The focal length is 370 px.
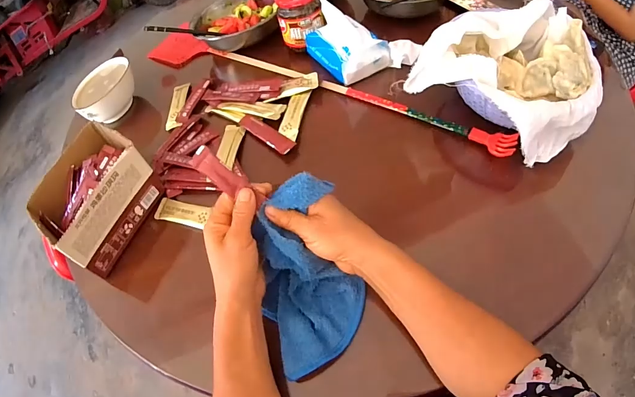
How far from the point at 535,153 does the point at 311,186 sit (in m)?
0.280

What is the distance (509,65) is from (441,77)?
14.1cm

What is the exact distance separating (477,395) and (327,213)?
0.226 metres

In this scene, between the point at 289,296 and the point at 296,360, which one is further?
the point at 289,296

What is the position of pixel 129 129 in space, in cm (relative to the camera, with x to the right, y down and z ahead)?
(-37.9, -13.2, 66.4)

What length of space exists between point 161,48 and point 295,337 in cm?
68.9

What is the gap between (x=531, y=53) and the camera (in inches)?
19.21

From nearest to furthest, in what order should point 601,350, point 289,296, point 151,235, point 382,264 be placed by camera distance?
point 382,264, point 289,296, point 151,235, point 601,350

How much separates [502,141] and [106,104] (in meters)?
0.663

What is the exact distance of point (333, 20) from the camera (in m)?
0.551

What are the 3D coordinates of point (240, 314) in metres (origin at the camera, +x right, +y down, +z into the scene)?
(-0.076, 0.111, 0.341)

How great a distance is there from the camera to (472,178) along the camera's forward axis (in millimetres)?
533

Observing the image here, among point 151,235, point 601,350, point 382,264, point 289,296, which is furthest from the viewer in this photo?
point 601,350

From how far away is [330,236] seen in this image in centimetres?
35.1

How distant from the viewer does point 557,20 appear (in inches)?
17.04

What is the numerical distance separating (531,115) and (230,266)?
13.98 inches

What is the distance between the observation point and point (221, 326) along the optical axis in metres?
0.337

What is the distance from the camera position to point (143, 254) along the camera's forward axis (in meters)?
0.520

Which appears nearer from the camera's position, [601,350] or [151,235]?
[151,235]

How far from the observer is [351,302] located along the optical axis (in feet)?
1.256

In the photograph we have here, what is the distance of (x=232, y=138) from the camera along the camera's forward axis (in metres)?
0.527

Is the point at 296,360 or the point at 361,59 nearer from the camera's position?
the point at 296,360

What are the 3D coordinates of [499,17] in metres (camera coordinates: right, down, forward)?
(0.265, -0.275, 0.461)
